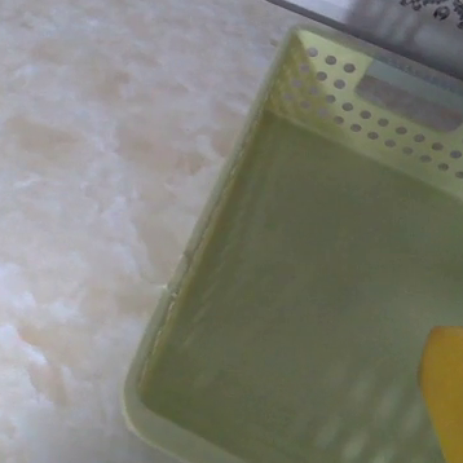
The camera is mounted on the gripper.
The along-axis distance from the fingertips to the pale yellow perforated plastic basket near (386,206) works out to 266 millimetres.
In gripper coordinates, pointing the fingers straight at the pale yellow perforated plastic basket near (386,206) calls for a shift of 167 millimetres to the right and 126 millimetres down.
